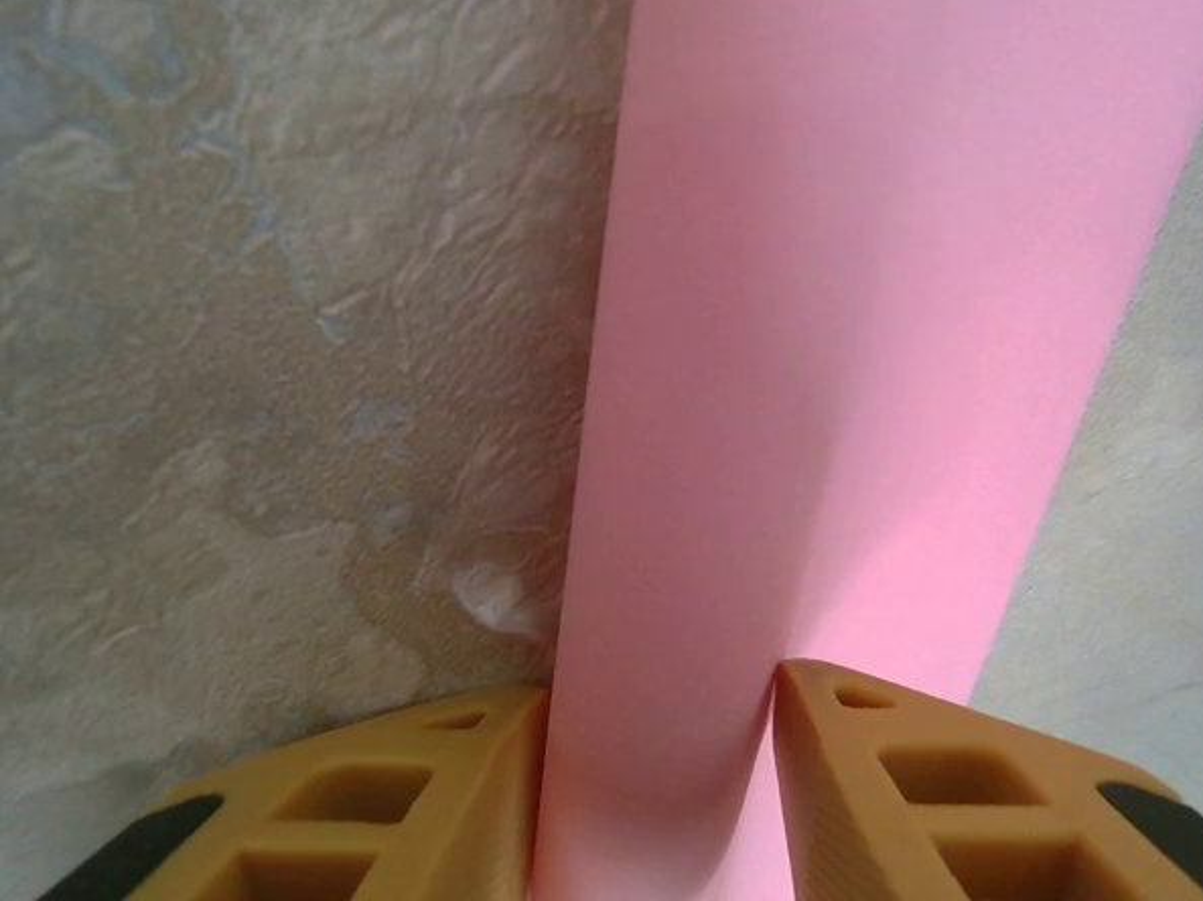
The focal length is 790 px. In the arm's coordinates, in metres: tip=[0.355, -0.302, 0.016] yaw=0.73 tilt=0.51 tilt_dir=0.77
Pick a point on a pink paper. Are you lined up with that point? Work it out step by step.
Pink paper: at (903, 145)
Going straight down, the gripper lands at: (647, 697)
Gap right in the picture ~ 0.028 m
Gap up in the picture ~ 0.061 m
Picture right, in the arm's axes = (cos(yaw), sin(yaw)) = (cos(0.73), sin(0.73)) = (0.745, 0.667)
Picture up, in the arm's axes = (-sin(yaw), cos(yaw)) = (-0.667, 0.745)
Move = gap right * picture right + gap up * picture up = 0.028 * (0.745, 0.667) + 0.061 * (-0.667, 0.745) = (-0.020, 0.064) m
Target = tip + move = (0.355, -0.302) + (-0.020, 0.064) = (0.335, -0.238) m
Length of the move = sqrt((-0.020)**2 + 0.064**2) = 0.067 m
Lined up (within 0.02 m)? 0.067 >= 0.02, so no
